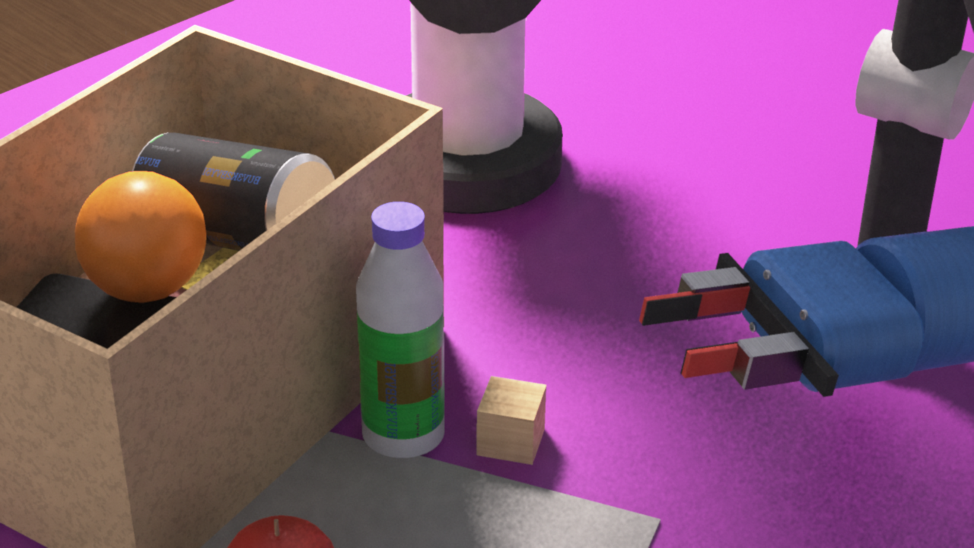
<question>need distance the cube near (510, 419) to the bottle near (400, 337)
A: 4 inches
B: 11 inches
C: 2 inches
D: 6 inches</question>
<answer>A</answer>
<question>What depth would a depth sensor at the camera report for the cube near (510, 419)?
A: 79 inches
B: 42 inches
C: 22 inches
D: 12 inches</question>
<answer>B</answer>
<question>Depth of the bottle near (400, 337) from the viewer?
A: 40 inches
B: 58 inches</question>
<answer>A</answer>
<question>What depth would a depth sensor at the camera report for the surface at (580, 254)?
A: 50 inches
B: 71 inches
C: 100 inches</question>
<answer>A</answer>
